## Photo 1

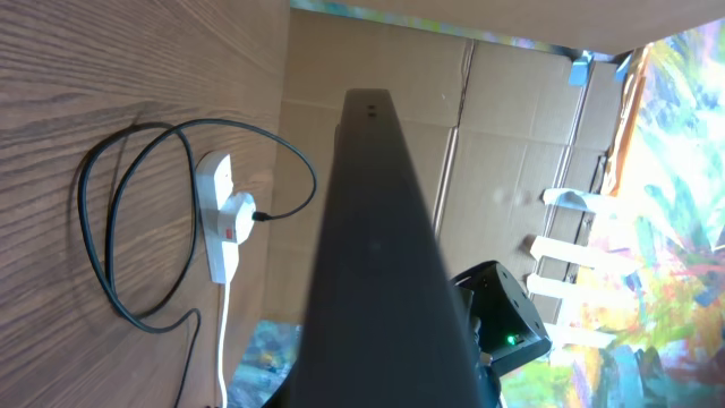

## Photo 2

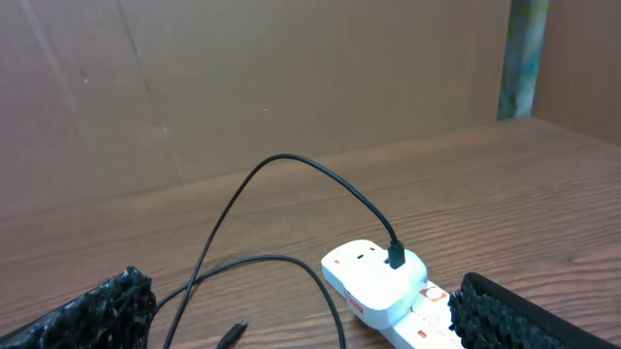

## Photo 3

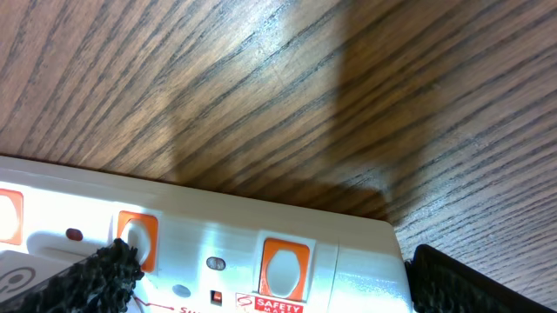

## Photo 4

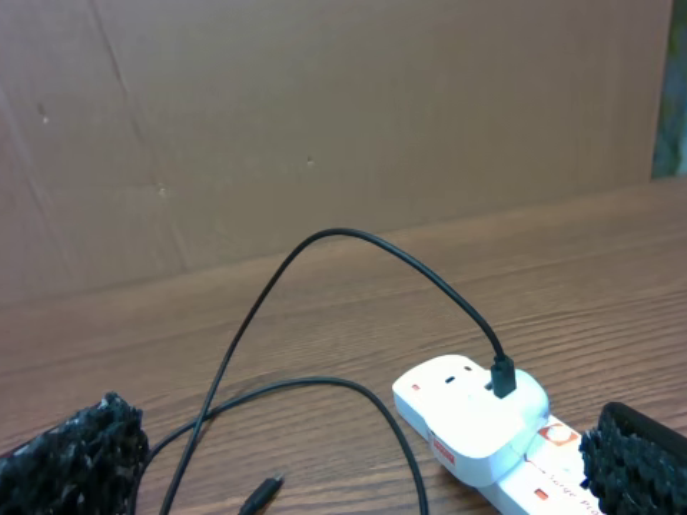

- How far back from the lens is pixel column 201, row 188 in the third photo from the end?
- 23.4 inches
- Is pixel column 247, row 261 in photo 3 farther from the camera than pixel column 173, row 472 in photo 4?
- No
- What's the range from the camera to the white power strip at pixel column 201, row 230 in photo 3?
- 3.7 inches
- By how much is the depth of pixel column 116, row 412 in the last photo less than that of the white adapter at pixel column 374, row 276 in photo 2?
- 6.8 inches
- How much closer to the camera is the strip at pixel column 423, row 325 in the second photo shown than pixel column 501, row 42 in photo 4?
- 12.2 inches
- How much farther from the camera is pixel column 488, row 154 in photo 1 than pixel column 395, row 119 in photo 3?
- 34.2 inches
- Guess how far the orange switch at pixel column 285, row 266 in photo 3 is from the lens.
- 3.6 inches
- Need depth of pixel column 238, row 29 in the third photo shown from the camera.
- 3.4 inches
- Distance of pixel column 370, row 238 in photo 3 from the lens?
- 3.7 inches
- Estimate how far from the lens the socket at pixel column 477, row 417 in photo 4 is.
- 9.9 inches
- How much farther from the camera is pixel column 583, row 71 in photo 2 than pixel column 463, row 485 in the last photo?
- 10.2 inches
